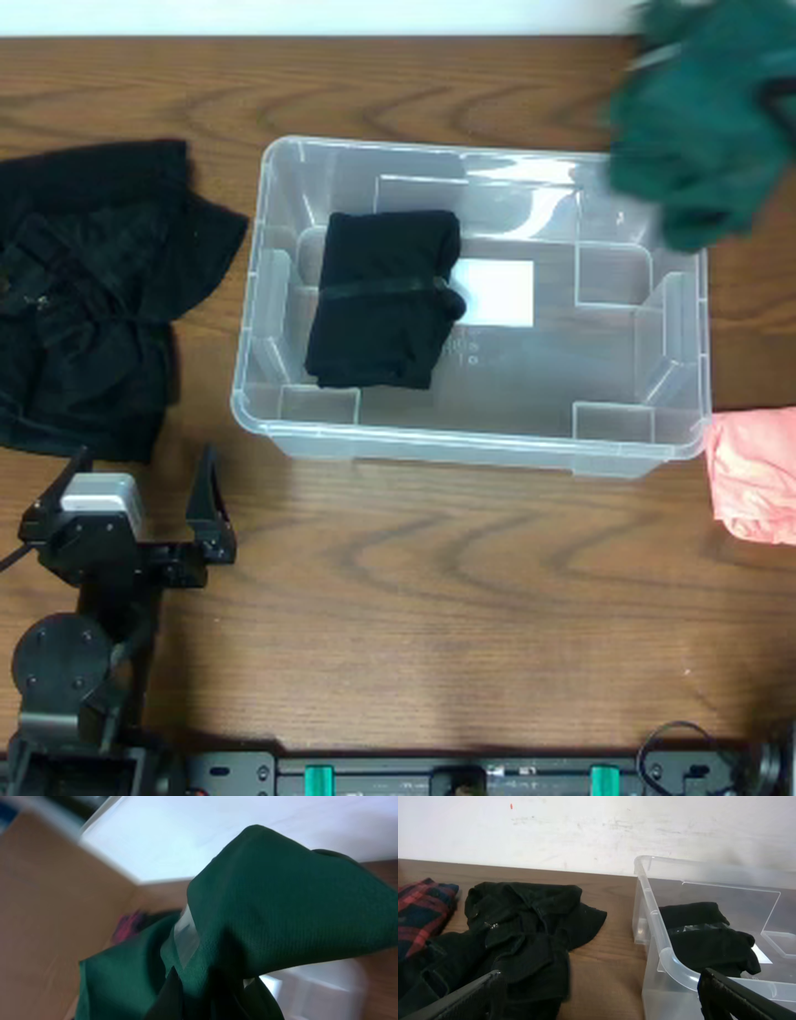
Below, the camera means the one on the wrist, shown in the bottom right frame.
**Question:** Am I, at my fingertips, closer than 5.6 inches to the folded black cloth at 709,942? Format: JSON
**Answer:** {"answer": false}

